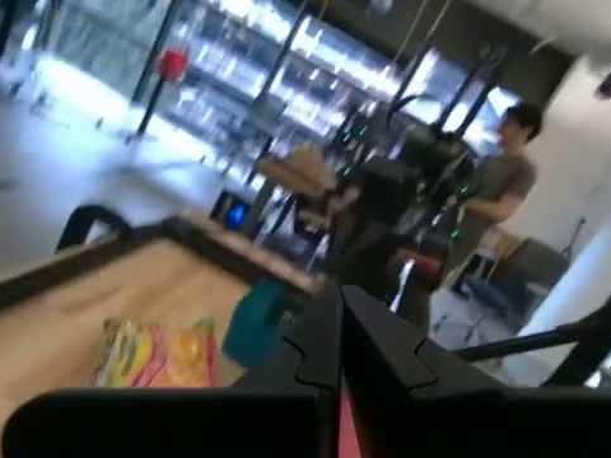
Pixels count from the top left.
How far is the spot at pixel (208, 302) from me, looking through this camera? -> approx. 24.0 inches
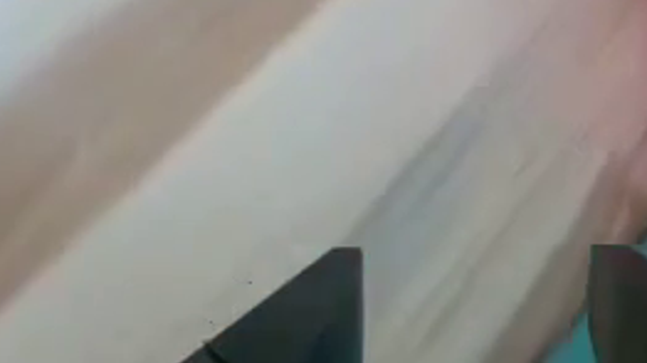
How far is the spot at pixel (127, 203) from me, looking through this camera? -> approx. 6.8 inches
